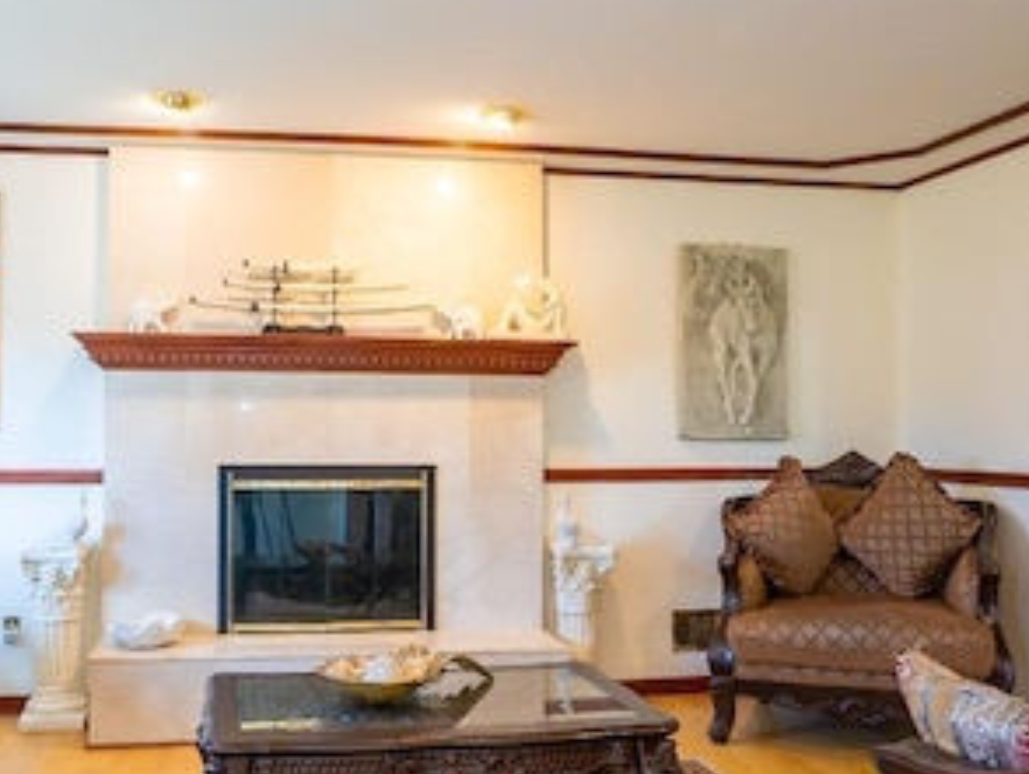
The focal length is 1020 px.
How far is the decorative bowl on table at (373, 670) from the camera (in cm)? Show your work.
Edges: (323, 680), (445, 660)
Physical size ≈ 33.8 cm
Size in the image = sqrt((445 - 323)^2 + (680 - 660)^2) = 124 px
Distance = focal length * physical size / size in the image = 1020 * 33.8 / 124 = 278.0 cm
